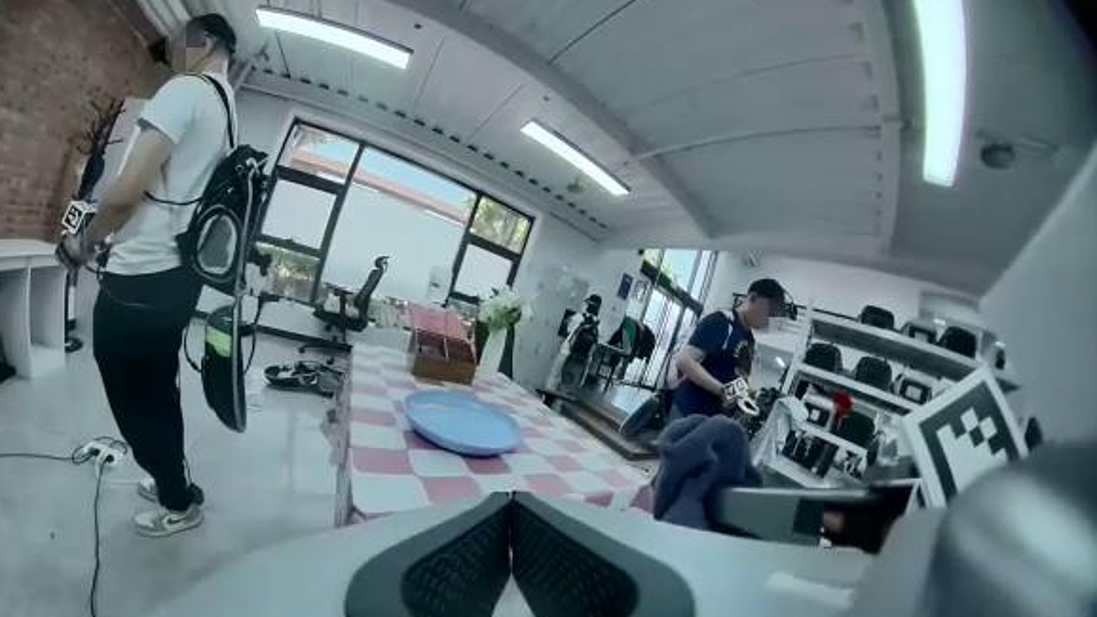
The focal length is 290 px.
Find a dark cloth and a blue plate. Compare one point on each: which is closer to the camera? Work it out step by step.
Dark cloth: at (729, 344), depth ≈ 123.2 cm
Blue plate: at (450, 418), depth ≈ 59.5 cm
Comparison: 59.5 < 123.2
Closer: blue plate
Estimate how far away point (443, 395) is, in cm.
65.3
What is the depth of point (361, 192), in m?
3.004
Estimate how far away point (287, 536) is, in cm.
84.1
